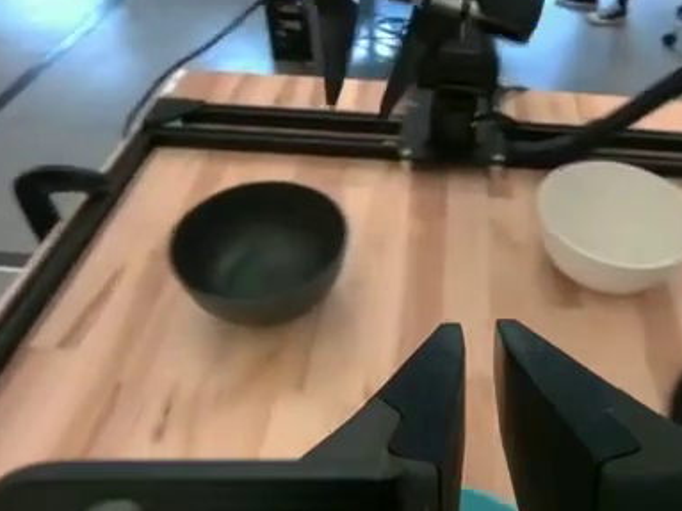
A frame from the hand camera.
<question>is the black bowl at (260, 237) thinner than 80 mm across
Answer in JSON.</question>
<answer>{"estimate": false}</answer>
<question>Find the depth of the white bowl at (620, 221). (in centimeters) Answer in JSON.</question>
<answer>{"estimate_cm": 59.0}</answer>
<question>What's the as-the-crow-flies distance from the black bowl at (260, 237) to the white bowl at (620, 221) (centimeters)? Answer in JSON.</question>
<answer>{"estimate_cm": 35.9}</answer>
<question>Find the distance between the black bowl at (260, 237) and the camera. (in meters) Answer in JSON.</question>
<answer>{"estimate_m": 0.546}</answer>
